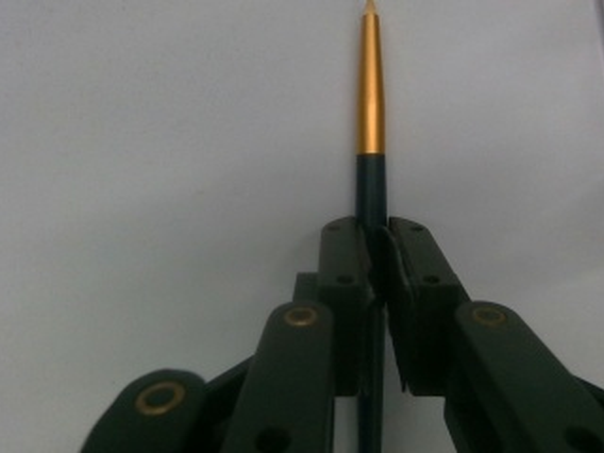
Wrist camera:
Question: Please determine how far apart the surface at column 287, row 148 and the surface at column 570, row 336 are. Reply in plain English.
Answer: approx 10 cm

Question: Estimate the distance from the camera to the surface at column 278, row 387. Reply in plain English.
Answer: I'd say 5 cm.

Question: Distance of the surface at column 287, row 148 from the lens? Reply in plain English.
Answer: That's 11 cm.

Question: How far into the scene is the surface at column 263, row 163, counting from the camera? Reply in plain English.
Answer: The camera is 11 cm from the surface at column 263, row 163.

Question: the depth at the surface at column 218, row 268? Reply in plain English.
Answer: 11 cm or so.

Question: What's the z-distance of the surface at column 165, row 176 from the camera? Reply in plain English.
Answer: That's 11 cm.

